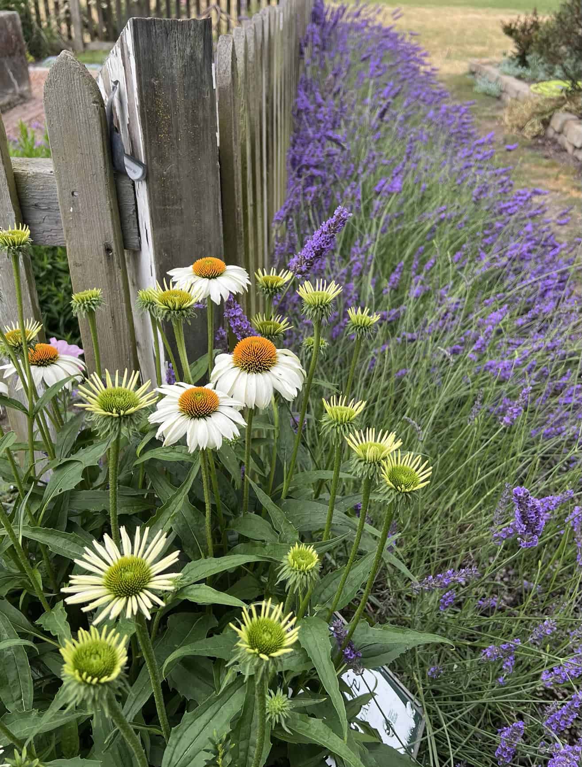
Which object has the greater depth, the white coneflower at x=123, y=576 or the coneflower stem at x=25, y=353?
The coneflower stem
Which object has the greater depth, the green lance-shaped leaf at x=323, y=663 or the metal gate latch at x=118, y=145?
The metal gate latch
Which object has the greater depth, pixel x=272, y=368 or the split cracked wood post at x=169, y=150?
The split cracked wood post at x=169, y=150
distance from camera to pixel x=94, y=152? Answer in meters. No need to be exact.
0.98 meters
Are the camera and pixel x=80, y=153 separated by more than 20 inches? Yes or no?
Yes
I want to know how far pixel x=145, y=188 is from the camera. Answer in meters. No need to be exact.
1.00 meters
